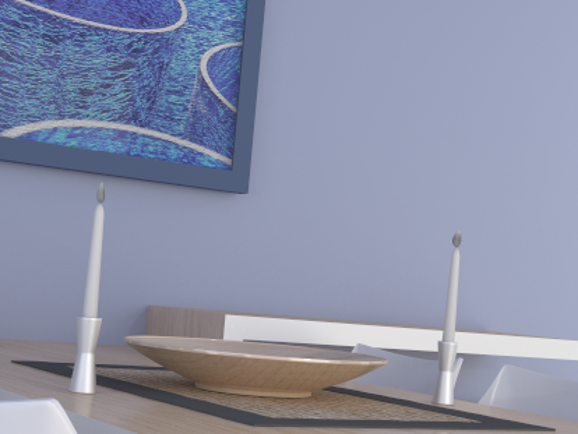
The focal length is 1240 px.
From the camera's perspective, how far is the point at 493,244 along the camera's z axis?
4.29 meters

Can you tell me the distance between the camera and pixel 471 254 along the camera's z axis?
4.24 m

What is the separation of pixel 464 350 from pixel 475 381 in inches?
25.8

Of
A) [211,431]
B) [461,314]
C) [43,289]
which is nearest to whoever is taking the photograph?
[211,431]

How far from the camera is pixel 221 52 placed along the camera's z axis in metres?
3.65

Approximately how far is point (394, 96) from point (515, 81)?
54 centimetres

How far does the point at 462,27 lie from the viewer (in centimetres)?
422

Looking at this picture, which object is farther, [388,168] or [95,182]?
[388,168]

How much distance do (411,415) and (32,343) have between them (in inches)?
57.2

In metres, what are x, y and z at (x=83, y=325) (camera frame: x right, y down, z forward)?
(-0.33, 0.18, 2.03)

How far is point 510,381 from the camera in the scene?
9.14ft

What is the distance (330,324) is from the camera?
3.38 meters

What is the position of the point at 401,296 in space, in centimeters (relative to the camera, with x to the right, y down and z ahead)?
(37, 26, 408)

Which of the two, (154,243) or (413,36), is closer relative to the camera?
(154,243)

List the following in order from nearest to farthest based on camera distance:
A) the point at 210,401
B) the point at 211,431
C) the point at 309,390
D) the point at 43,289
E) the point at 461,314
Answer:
the point at 211,431 < the point at 210,401 < the point at 309,390 < the point at 43,289 < the point at 461,314

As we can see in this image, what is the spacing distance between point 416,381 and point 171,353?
1.16 metres

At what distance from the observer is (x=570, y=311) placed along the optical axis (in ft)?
14.7

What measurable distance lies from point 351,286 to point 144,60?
1.00m

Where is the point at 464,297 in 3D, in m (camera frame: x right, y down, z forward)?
(0.60, 0.28, 4.22)

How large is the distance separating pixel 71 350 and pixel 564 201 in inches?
82.4

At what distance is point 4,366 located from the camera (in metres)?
2.44

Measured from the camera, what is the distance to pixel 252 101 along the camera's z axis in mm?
3702

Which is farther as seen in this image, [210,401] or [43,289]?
[43,289]
